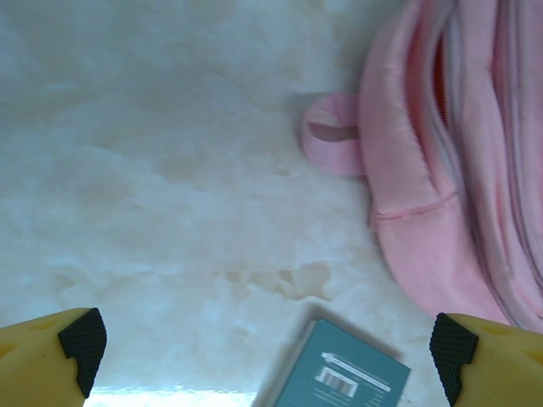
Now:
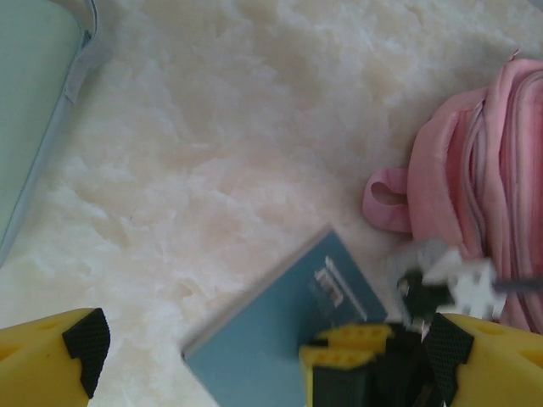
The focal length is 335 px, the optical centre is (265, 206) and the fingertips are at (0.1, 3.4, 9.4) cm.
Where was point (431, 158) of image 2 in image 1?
[382, 72]
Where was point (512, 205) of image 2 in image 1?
[511, 119]
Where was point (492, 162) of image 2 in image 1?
[473, 62]
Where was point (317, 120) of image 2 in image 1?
[231, 38]
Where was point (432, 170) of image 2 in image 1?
[383, 86]
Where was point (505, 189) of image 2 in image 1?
[499, 97]
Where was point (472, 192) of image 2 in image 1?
[437, 109]
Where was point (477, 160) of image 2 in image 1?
[450, 63]
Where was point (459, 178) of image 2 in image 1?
[420, 93]
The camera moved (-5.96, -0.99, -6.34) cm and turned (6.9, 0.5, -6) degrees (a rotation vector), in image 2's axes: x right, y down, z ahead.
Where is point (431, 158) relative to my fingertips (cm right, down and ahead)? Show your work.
Same point in image 1: (382, 72)
Lens distortion: small
With the camera's turn undone = (382, 72) rotated by (-6.9, -0.5, 6) degrees = (385, 129)
Parallax in x = 385 - 431 = -46 px
Pixels from centre = 385 - 265 = 120 px
Depth = (focal length * move right - pixels from centre * move ahead) / parallax = (335 * (-5.96) - 120 * (-6.34)) / (-46) = (-1996.6 - (-760.8)) / (-46) = -1235.8 / (-46) = 26.9 cm
Right of the camera = (x - centre x) * depth / focal length = (431 - 265) * 26.9 / 335 = 13.3 cm
Down from the camera = (y - centre y) * depth / focal length = (158 - 206) * 26.9 / 335 = -3.9 cm
Offset = (right, down, depth) - fingertips = (13.3, -3.9, 26.9) - (0.1, 3.4, 9.4) = (13.2, -7.3, 17.5) cm
Between the fingers? no
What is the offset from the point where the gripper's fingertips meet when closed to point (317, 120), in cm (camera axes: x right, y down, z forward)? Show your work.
Same point in image 1: (231, 38)
Lens distortion: small
With the camera's turn undone = (231, 38) rotated by (-6.9, -0.5, 6) degrees = (245, 83)
Parallax in x = 245 - 317 = -72 px
Pixels from centre = 245 - 265 = -20 px
Depth = (focal length * move right - pixels from centre * move ahead) / parallax = (335 * (-5.96) - (-20) * (-6.34)) / (-72) = (-1996.6 - 126.8) / (-72) = -2123.4 / (-72) = 29.5 cm
Right of the camera = (x - centre x) * depth / focal length = (317 - 265) * 29.5 / 335 = 4.6 cm
Down from the camera = (y - centre y) * depth / focal length = (120 - 206) * 29.5 / 335 = -7.6 cm
Offset = (right, down, depth) - fingertips = (4.6, -7.6, 29.5) - (0.1, 3.4, 9.4) = (4.5, -11.0, 20.1) cm
Between the fingers? no
